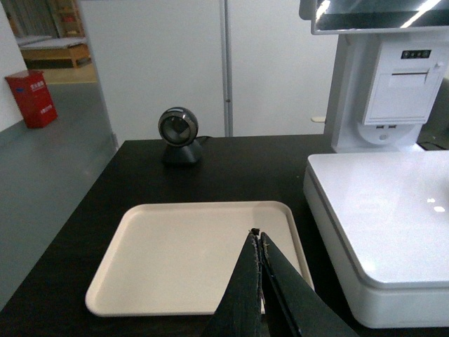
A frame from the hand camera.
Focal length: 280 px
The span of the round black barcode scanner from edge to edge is eight centimetres.
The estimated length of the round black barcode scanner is thirteen centimetres.
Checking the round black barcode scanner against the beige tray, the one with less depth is the beige tray.
